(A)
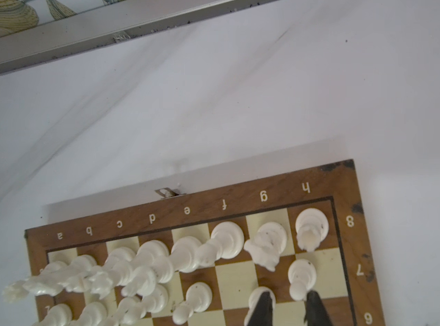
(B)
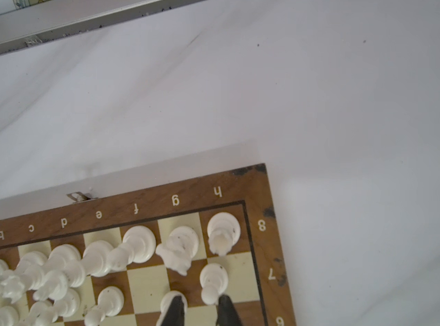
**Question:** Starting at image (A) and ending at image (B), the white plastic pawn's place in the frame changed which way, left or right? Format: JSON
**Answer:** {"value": "left"}

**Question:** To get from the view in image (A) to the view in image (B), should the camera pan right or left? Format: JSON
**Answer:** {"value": "right"}

